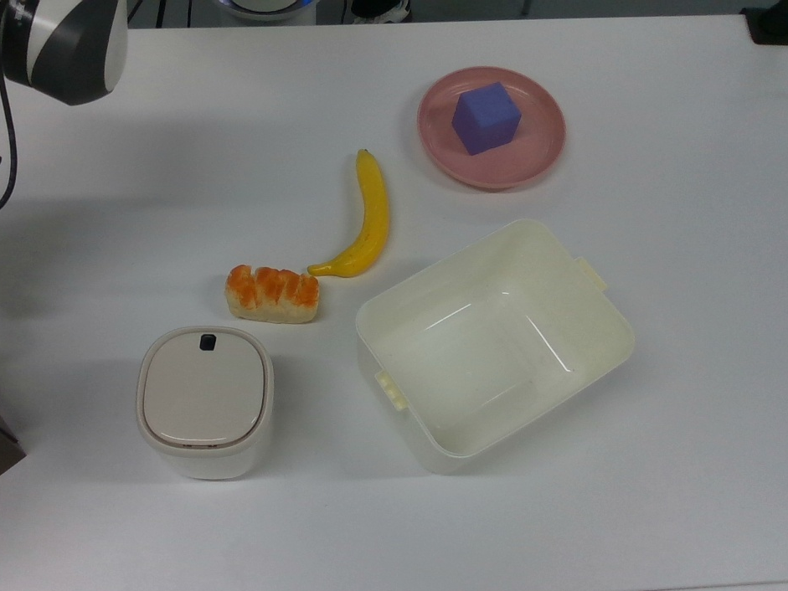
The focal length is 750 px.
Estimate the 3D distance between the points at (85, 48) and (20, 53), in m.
0.056
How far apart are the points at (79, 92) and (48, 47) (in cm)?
4.5
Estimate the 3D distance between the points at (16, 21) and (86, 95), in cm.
7.8
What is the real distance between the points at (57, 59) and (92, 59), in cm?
2.8
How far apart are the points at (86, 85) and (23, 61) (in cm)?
5.3
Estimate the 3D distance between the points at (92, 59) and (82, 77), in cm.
1.8
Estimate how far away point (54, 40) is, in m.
0.618
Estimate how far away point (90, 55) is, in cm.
62.8
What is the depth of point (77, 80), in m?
0.635
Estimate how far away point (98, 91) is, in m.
0.660
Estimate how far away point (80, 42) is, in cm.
62.1
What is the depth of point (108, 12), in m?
0.631
